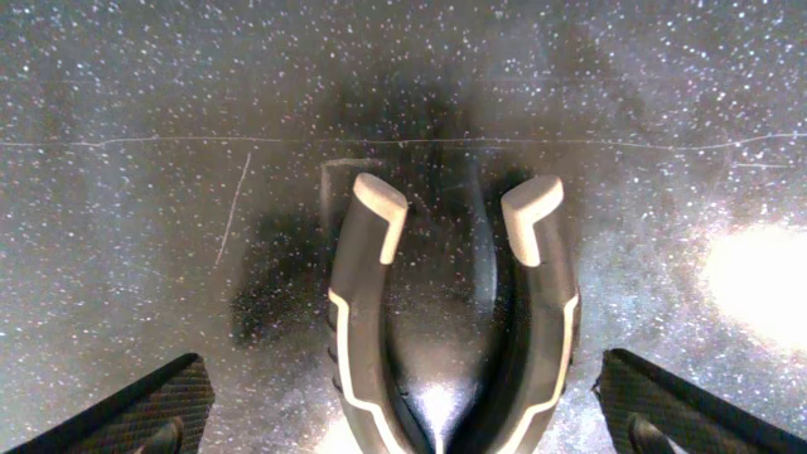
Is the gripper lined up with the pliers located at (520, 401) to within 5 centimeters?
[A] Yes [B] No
[A]
